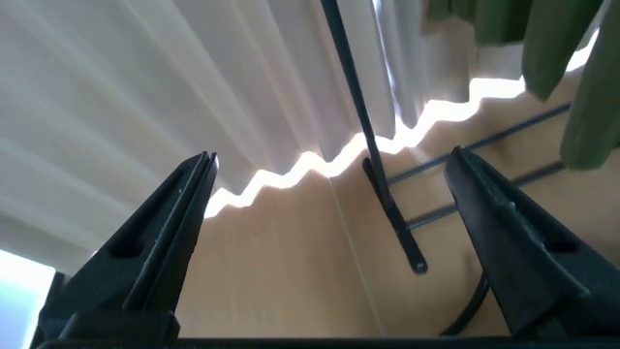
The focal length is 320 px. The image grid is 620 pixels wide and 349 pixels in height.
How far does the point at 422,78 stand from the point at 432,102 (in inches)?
4.86

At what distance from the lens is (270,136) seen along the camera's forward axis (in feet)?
3.204

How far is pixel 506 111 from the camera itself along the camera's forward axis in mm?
1020

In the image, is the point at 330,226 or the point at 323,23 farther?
the point at 330,226

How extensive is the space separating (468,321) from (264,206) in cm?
70.8

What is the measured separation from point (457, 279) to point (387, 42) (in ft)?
2.076

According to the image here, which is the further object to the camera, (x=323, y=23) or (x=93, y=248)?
(x=93, y=248)

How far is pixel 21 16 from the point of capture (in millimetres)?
617

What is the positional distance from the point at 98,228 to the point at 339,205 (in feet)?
2.906

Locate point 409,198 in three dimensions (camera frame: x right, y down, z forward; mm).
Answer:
(319, 71, 977)

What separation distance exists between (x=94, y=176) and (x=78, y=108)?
10.47 inches

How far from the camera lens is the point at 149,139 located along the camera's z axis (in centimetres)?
89.7

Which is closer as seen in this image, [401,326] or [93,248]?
[401,326]

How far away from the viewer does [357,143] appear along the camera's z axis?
3.617 feet

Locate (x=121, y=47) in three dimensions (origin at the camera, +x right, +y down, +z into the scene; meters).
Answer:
(-0.413, -0.287, 0.703)

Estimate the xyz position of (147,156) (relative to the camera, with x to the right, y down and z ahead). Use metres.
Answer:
(-0.475, -0.056, 0.945)

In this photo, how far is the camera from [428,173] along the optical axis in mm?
998

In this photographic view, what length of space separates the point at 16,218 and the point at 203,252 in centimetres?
58.7

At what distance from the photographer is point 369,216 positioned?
3.227ft

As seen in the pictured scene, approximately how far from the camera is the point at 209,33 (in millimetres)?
703

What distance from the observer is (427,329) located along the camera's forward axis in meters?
0.751
